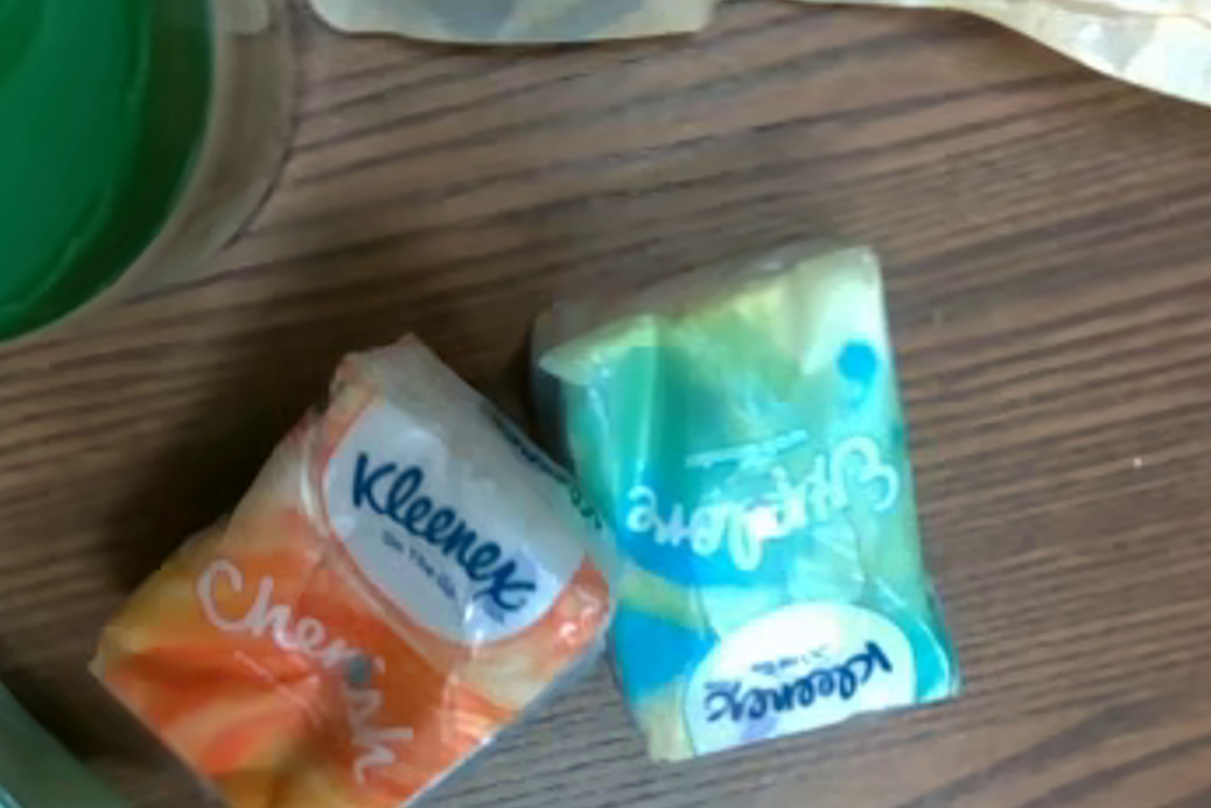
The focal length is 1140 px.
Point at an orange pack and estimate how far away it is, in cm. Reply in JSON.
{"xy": [351, 631], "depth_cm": 16.2}
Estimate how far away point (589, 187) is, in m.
0.18
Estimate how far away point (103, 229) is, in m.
0.10
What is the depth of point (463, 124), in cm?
17.7
